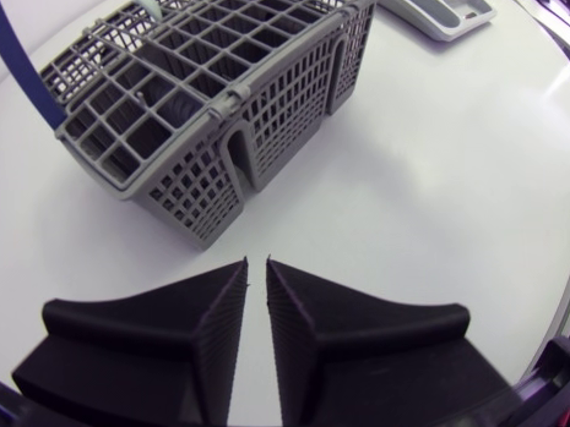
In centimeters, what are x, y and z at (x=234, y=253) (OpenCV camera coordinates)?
(-3.7, 3.0, 20.3)

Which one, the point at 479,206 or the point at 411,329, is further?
the point at 479,206

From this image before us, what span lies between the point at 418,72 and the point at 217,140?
271 millimetres

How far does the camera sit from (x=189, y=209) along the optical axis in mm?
143

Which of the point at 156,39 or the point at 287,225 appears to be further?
the point at 287,225

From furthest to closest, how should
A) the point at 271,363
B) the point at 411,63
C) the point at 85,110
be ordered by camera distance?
the point at 411,63 → the point at 271,363 → the point at 85,110

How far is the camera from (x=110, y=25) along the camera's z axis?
0.128m

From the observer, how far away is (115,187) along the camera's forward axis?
0.091 metres

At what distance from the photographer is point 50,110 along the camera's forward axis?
9.4 centimetres

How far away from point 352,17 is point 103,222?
0.251 metres

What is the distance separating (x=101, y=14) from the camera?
13.02 inches

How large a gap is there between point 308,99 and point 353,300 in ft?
0.493

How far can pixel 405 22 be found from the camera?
30.4cm

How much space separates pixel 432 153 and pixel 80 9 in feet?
2.195

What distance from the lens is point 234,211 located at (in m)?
0.198

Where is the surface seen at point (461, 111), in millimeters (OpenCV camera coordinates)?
(201, -108, 251)

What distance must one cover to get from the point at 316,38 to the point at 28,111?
0.416m

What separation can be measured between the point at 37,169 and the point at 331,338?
1.156ft

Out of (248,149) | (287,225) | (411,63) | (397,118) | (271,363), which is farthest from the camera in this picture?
(411,63)

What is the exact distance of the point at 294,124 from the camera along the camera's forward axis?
0.185 m

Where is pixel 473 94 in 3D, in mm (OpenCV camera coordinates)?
(238, -138, 262)

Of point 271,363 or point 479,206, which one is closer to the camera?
point 271,363

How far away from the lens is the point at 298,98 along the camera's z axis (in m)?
0.162
